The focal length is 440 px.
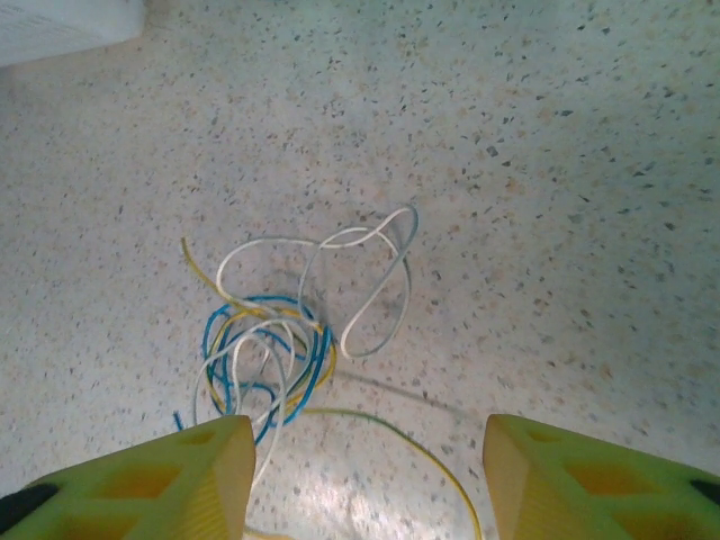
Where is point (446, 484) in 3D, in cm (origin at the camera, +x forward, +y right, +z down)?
(16.0, 3.1, 7.7)

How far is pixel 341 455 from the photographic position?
181 mm

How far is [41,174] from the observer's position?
0.317m

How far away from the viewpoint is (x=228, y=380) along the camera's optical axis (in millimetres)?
212

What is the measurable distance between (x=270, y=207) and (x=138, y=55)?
16.0 centimetres

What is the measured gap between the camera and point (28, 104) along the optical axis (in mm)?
337

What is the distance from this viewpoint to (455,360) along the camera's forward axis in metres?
0.165

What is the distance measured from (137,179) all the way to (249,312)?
0.424 feet

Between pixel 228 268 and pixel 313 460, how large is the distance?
10.1cm

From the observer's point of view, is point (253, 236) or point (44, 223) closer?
point (253, 236)

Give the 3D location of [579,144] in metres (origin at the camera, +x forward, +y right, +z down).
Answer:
(0.154, 0.077, -0.046)

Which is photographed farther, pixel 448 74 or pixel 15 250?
pixel 15 250

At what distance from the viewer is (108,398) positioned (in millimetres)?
252

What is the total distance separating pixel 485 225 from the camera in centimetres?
16.6

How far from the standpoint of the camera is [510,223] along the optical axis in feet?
0.531

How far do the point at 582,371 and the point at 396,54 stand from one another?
149 millimetres

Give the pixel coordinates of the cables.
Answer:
[270, 349]
